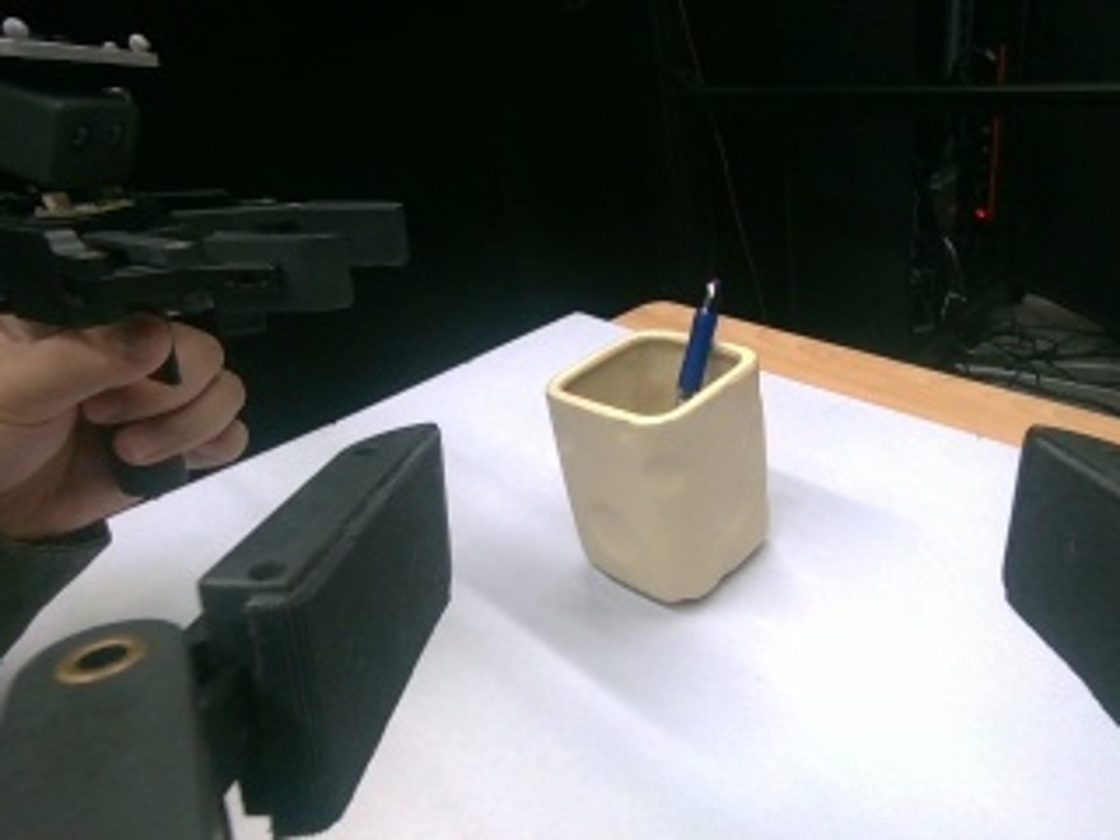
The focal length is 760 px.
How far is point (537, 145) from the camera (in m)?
1.295
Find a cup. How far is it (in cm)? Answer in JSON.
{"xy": [663, 474], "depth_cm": 32.6}
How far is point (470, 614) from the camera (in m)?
0.387
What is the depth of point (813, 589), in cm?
37.0
